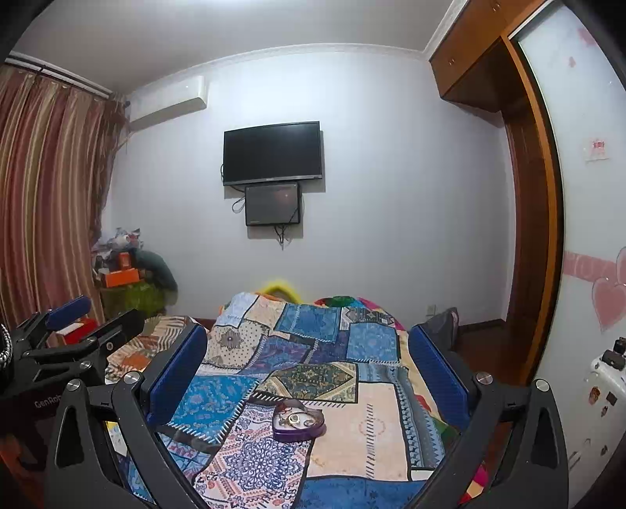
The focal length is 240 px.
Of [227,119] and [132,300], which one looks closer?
[132,300]

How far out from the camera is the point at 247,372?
665 millimetres

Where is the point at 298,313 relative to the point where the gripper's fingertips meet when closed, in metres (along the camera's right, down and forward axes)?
(-0.028, 0.203, 0.911)

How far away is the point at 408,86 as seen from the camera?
4.888 ft

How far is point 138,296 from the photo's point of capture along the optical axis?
1487mm

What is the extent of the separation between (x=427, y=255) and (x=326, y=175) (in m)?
0.966

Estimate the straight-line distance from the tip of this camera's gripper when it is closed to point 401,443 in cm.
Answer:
38.2

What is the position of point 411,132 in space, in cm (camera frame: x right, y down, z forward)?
(82.2, -97.4, 155.3)

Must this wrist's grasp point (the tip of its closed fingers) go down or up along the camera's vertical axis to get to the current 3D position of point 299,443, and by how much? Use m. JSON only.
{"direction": "down", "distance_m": 0.293}

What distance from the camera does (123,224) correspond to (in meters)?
1.830

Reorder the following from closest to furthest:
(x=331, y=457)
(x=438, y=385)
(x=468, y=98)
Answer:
(x=438, y=385) < (x=331, y=457) < (x=468, y=98)

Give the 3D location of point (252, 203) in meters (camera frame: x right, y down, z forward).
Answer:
(-0.362, -0.387, 1.646)

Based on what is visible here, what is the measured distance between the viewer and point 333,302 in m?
1.089

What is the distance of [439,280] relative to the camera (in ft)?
5.583

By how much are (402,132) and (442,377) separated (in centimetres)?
191.4

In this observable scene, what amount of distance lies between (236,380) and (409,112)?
6.666 feet

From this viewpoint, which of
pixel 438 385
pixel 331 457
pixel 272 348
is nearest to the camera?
pixel 438 385

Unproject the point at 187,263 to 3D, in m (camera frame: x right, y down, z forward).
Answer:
(-0.962, 0.035, 1.825)

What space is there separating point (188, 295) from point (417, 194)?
78.57 inches

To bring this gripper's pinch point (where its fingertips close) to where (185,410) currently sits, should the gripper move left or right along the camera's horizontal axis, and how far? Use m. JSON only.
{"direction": "left", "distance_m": 0.266}

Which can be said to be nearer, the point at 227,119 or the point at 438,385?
the point at 438,385

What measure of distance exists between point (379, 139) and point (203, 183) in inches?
54.98

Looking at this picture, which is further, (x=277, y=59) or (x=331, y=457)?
(x=277, y=59)

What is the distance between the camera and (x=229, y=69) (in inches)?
62.00

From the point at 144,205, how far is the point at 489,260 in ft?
10.064

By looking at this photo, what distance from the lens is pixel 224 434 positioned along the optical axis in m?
0.357

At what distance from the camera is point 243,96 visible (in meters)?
1.611
